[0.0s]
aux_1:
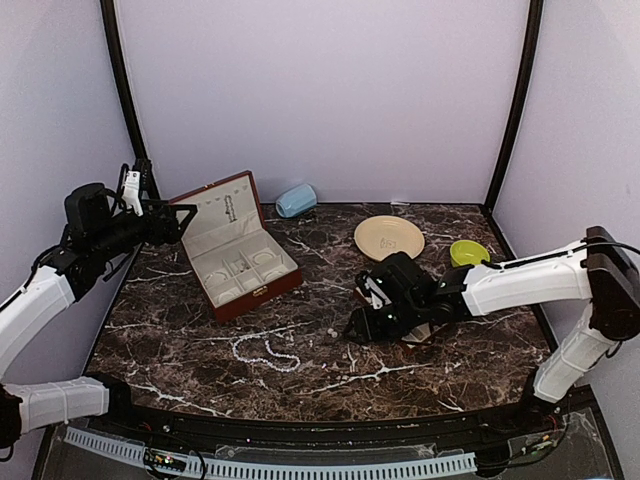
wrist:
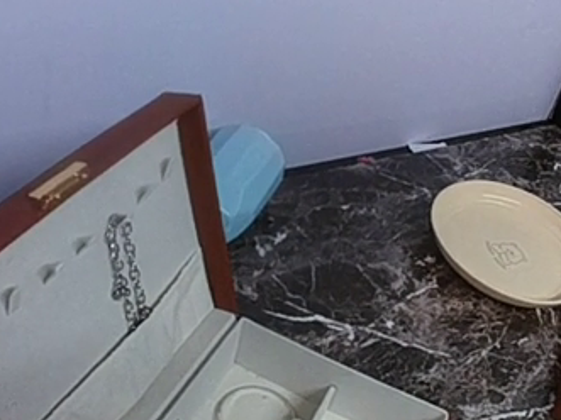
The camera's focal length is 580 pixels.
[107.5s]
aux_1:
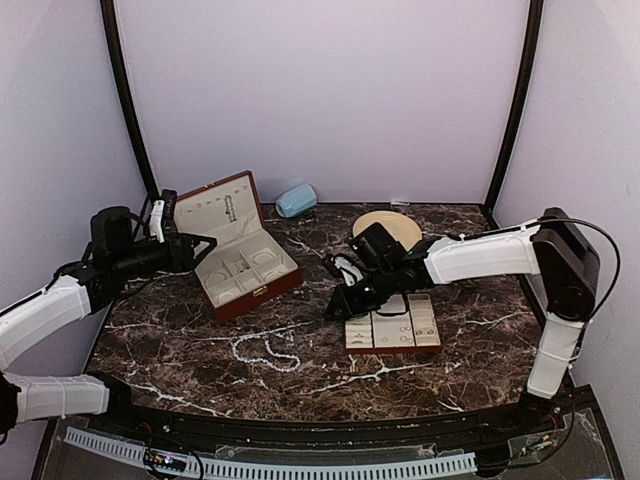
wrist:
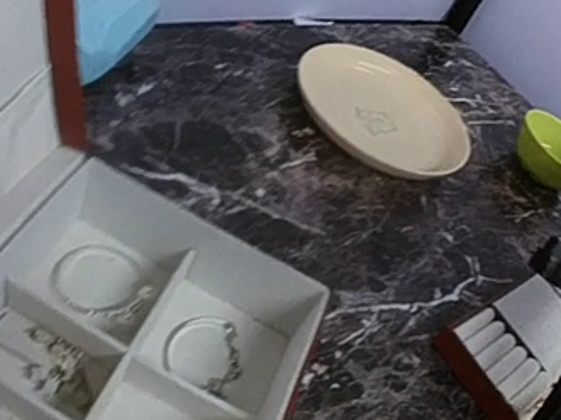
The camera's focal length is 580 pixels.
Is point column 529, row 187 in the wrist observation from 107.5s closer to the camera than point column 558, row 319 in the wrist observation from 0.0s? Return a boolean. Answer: False
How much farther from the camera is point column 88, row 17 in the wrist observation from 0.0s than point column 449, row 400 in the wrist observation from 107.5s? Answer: 7.1 cm.
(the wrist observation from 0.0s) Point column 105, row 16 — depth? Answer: About 47.6 cm.
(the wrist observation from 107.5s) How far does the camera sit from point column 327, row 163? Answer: About 52.4 cm.
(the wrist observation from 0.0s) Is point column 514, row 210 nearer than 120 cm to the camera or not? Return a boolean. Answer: True
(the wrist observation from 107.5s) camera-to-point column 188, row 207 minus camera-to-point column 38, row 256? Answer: About 9.6 cm.
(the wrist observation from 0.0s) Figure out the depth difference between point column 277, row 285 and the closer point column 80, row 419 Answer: About 23.0 cm.
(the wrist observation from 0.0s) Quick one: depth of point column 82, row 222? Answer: About 28.5 cm.
